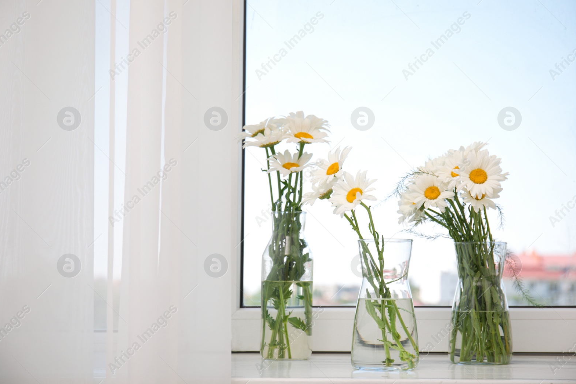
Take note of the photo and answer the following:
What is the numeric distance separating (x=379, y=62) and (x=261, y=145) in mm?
435

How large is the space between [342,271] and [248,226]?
26 cm

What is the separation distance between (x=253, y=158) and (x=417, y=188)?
0.43 meters

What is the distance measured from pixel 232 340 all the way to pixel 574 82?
107 centimetres

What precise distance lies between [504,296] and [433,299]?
0.73ft

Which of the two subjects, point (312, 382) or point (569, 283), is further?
point (569, 283)

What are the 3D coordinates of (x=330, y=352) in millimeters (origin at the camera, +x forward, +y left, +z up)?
(1063, -101, -380)

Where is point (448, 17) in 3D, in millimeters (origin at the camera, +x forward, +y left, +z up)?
(1151, -413, 448)

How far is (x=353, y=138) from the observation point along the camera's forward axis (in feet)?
3.72

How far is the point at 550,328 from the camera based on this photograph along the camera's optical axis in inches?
41.2

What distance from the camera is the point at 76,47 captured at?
2.63ft

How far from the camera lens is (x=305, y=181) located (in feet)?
3.41

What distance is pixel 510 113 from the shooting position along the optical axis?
3.72 ft

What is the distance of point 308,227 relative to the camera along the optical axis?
1121 millimetres

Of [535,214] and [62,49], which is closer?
[62,49]

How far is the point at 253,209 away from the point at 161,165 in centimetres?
37

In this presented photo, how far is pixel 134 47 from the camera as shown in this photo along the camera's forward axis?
80 cm

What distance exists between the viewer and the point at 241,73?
3.69 feet

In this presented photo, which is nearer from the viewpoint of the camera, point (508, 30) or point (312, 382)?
point (312, 382)

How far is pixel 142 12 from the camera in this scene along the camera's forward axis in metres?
0.80

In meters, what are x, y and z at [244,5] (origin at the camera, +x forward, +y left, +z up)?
(1.15, 0.11, 0.48)
